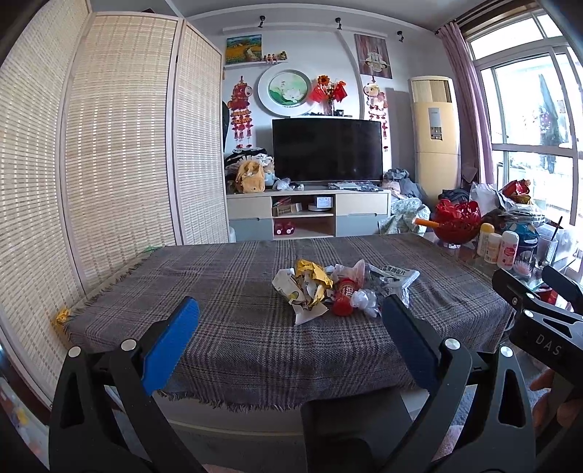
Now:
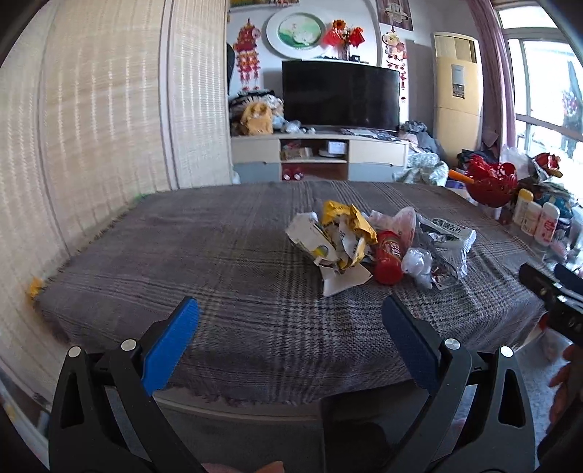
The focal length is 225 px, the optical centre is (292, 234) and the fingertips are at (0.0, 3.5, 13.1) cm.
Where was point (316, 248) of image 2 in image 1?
[291, 293]
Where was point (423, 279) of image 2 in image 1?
[369, 310]
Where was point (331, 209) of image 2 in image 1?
[302, 266]
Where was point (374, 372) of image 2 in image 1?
[335, 377]
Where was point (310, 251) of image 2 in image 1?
[287, 296]
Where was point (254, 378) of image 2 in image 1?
[249, 381]
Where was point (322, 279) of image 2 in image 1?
[295, 313]
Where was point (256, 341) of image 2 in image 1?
[249, 351]
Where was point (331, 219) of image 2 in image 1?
[300, 273]
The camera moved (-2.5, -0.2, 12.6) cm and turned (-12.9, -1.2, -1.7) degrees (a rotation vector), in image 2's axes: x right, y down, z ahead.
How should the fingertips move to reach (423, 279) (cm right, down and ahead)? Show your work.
Match in image 1: (369, 310)
Lens distortion: too large to triangulate
Depth by eye ≈ 23.4 cm
Right of the camera ≈ 15.8 cm
Down from the camera ≈ 5.4 cm
From the fingertips = (right, down, depth) − fingertips = (15.8, 5.4, 23.4) − (0.0, 3.5, 13.1) = (15.8, 1.9, 10.3) cm
Between the fingers? no
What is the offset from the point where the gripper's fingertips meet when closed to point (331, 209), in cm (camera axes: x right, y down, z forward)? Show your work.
Match in image 1: (302, 266)
Lens distortion: too large to triangulate
Depth by eye ≈ 28.7 cm
Right of the camera = (x − centre x) × depth / focal length = (331 − 292) × 28.7 / 225 = 5.0 cm
Down from the camera = (y − centre y) × depth / focal length = (209 − 234) × 28.7 / 225 = -3.2 cm
From the fingertips = (right, down, depth) − fingertips = (5.0, -3.2, 28.7) − (0.0, 3.5, 13.1) = (5.0, -6.7, 15.6) cm
Between the fingers? no
